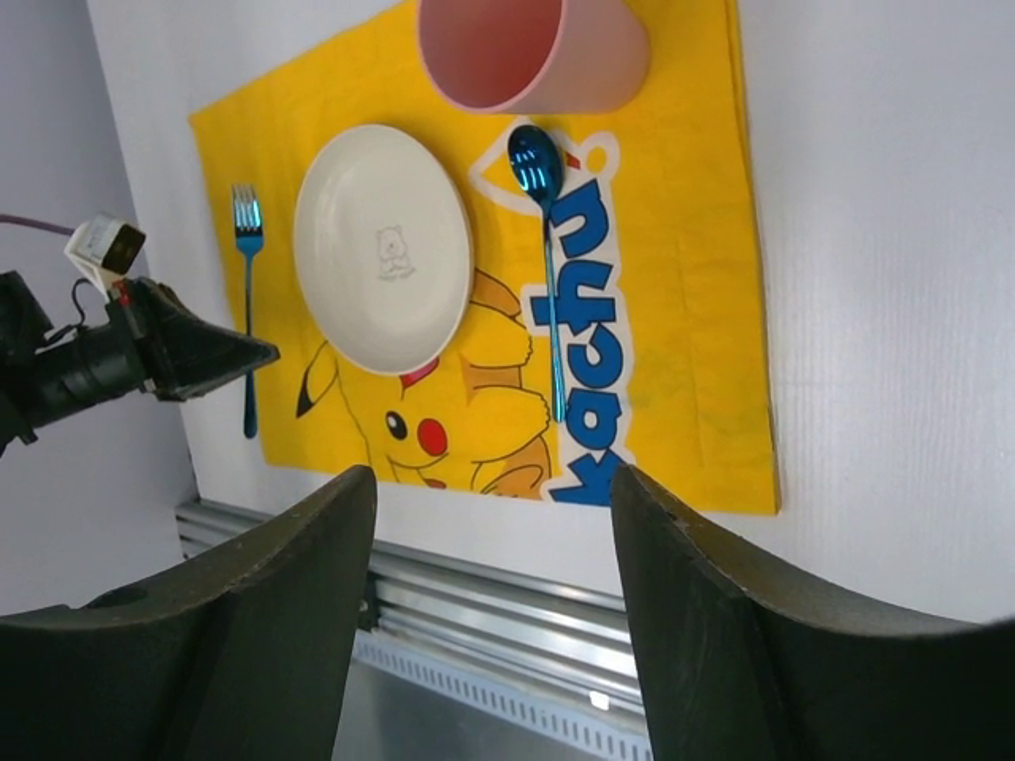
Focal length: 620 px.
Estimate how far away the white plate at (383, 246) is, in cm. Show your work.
Actual size ≈ 19.6 cm
Opposite edges: (383, 127), (383, 373)
Size in pixels = 373 − 127 = 246 px
Depth = focal length × actual size ÷ size in pixels = 620 × 19.6 ÷ 246 = 49.4 cm
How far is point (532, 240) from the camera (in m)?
0.444
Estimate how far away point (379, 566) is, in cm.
63.7
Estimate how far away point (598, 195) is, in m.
0.409
